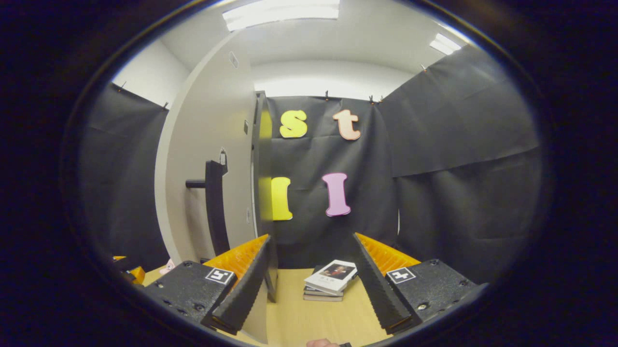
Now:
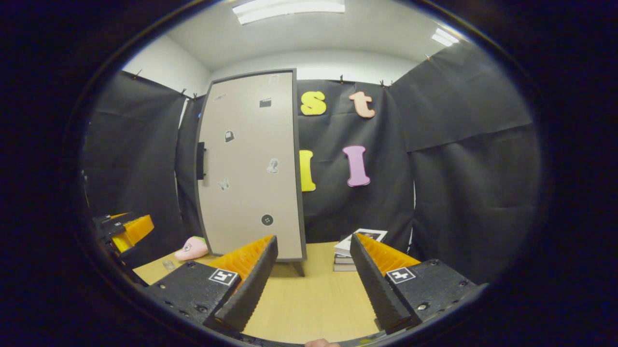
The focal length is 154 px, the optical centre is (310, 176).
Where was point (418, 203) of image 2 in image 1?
[402, 234]
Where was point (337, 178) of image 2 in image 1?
[315, 207]
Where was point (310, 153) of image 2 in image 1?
[287, 180]
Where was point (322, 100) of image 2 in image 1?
[303, 120]
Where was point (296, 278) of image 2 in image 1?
[269, 303]
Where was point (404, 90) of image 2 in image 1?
[395, 107]
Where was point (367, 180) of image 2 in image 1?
[347, 209]
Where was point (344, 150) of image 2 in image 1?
[324, 178]
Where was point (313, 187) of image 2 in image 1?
[289, 216]
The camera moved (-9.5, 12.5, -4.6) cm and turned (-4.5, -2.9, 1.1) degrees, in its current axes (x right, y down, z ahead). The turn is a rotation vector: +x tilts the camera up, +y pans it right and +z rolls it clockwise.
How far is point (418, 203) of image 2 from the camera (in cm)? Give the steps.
Match in image 1: (402, 234)
Lens distortion: too large to triangulate
Estimated depth ≈ 87.5 cm
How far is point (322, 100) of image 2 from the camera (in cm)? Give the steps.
Match in image 1: (303, 120)
Lens distortion: too large to triangulate
Estimated depth ≈ 102.6 cm
